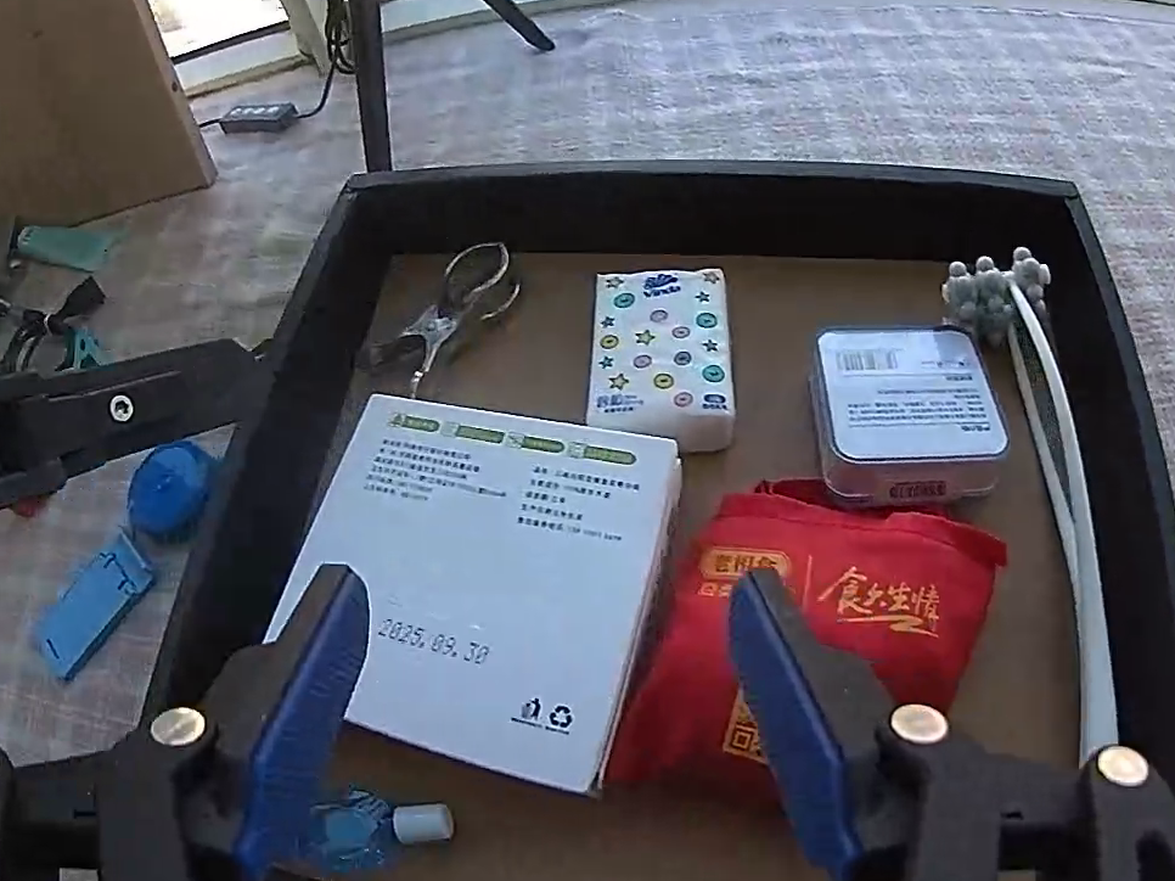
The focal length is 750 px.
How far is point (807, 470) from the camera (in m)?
0.27
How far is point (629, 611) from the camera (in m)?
0.22
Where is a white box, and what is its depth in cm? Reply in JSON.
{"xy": [496, 548], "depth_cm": 24.1}
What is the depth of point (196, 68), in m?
0.55
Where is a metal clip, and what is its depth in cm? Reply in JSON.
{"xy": [454, 310], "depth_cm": 33.2}
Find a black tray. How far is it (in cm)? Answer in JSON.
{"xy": [1141, 426], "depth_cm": 20.5}
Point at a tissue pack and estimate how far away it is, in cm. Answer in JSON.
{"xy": [661, 353], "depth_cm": 28.1}
